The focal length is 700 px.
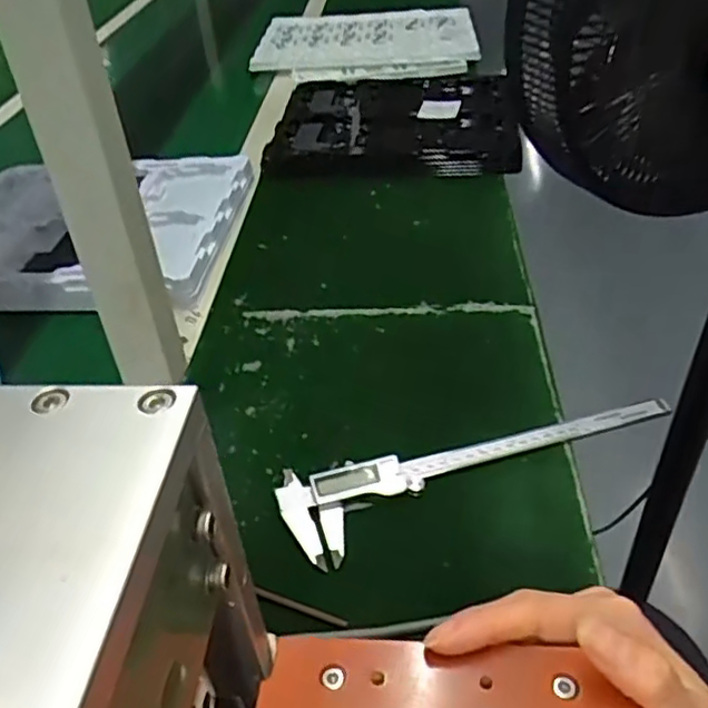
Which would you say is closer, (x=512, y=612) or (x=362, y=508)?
(x=512, y=612)

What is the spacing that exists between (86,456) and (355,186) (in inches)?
26.96

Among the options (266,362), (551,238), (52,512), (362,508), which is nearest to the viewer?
(52,512)

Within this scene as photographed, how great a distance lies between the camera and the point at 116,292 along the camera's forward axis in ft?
1.630

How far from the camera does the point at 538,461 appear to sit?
481 mm

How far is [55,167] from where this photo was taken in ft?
1.436

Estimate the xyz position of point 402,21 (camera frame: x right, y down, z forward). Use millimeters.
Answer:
(86, -594, 1243)

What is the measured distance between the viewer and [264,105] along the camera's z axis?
44.92 inches

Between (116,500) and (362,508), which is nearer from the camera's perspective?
(116,500)

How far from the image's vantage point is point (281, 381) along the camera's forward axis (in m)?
0.563

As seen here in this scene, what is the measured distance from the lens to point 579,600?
10.67 inches

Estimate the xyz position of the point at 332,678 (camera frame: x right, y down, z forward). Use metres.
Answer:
(-0.008, 0.121, 0.260)

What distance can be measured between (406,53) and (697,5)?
64.3 centimetres

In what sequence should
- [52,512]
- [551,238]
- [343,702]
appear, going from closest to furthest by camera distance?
[52,512] < [343,702] < [551,238]

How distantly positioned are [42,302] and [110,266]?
20.8 centimetres

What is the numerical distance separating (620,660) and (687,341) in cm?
83.1

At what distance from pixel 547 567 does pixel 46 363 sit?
0.521 metres

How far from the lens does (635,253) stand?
0.882 metres

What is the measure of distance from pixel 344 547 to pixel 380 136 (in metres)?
0.604

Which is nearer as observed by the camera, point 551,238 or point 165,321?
point 165,321

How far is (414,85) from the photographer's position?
1.027m

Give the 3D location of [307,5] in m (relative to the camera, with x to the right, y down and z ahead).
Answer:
(-0.166, -1.252, 2.496)
